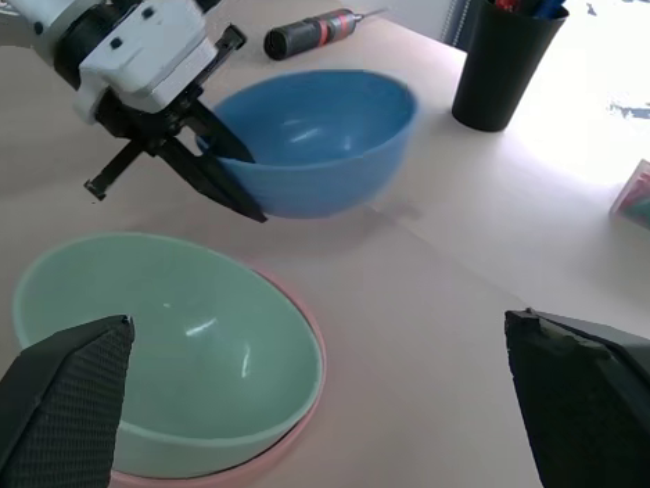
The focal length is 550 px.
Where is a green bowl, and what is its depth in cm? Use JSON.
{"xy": [223, 376], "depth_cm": 29.4}
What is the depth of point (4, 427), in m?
0.064
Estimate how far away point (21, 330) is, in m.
0.202
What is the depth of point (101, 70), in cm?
26.1
